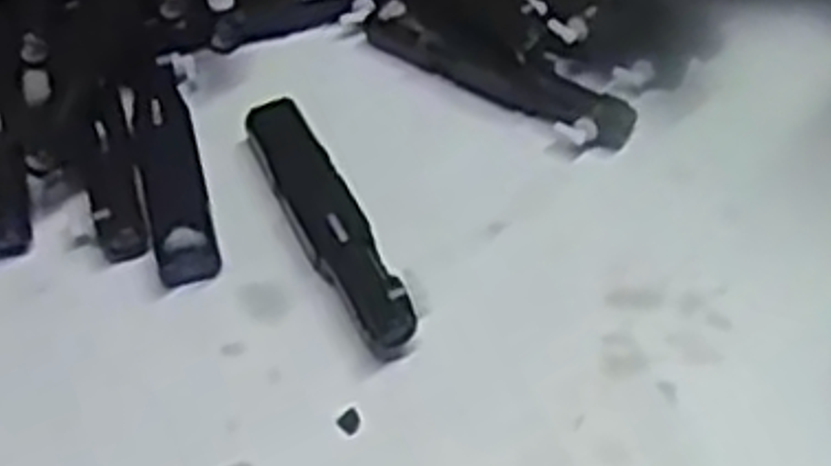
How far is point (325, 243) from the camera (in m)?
0.481
